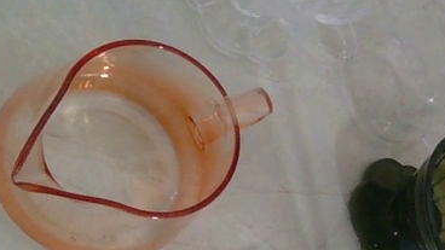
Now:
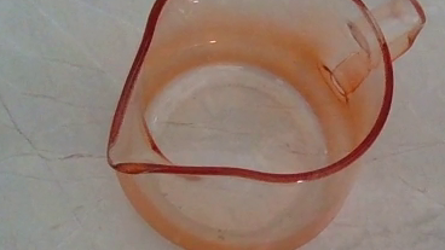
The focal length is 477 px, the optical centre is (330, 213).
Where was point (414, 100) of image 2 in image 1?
[257, 154]
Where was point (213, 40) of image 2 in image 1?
[104, 75]
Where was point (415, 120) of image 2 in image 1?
[254, 170]
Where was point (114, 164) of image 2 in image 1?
[15, 181]
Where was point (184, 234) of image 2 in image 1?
[40, 231]
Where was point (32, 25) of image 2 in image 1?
out of view
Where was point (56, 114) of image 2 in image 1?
out of view
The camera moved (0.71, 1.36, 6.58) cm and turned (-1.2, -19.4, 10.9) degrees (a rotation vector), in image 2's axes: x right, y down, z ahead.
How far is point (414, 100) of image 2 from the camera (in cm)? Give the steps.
Same point in image 1: (257, 154)
Lens distortion: small
Corrected for the turn = (257, 154) rotated by (1.2, 19.4, -10.9) degrees = (408, 143)
Disparity in y = 143 − 100 = 43 px
Pixels from centre = 143 − 213 = -70 px
Depth = (focal length × move down − pixels from centre × move ahead) / disparity = (477 × 1.36 − (-70) × 6.58) / 43 = (648.72 − (-460.6)) / 43 = 1109.32 / 43 = 25.8 cm
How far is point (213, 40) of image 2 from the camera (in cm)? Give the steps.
Same point in image 1: (104, 75)
Lens distortion: small
Corrected for the turn = (104, 75) rotated by (1.2, 19.4, -10.9) degrees = (259, 105)
Disparity in y = 105 − 40 = 65 px
Pixels from centre = 105 − 213 = -108 px
Depth = (focal length × move down − pixels from centre × move ahead) / disparity = (477 × 1.36 − (-108) × 6.58) / 65 = (648.72 − (-710.64)) / 65 = 1359.36 / 65 = 20.9 cm
